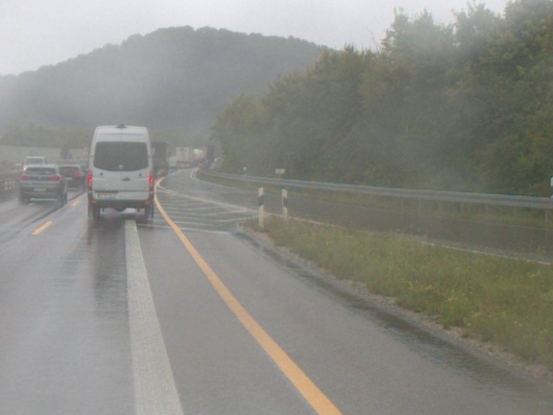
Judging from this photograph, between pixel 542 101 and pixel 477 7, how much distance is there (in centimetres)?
585

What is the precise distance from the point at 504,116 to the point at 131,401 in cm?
3822

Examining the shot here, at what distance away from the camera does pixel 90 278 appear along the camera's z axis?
107ft

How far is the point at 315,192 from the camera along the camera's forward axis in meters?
58.7

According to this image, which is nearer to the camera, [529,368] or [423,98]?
[529,368]

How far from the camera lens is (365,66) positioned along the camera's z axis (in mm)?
64586

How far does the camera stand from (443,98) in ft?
167

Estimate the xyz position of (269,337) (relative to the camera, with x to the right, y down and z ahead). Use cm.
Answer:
(-7, 113, 1065)

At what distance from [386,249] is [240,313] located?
8421mm

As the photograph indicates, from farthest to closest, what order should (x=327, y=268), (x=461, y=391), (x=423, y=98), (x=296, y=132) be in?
(x=296, y=132) → (x=423, y=98) → (x=327, y=268) → (x=461, y=391)

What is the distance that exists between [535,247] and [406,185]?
3513 cm

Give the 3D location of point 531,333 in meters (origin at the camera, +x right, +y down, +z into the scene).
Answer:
(2.27, 1.08, 10.81)

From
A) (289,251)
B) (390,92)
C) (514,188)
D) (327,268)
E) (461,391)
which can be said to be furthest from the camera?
(390,92)

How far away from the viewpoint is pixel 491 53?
46.9m

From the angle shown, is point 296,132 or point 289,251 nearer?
point 289,251

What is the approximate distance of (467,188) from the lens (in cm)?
4708

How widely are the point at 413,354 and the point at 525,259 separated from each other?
9.84 metres

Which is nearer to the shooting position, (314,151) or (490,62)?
(490,62)

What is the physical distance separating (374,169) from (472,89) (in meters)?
14.6

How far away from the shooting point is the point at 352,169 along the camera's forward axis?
62.3 meters

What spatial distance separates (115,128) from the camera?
32.9 m

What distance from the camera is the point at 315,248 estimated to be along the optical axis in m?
21.1

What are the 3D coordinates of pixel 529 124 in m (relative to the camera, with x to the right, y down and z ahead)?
(9.34, -2.96, 44.51)
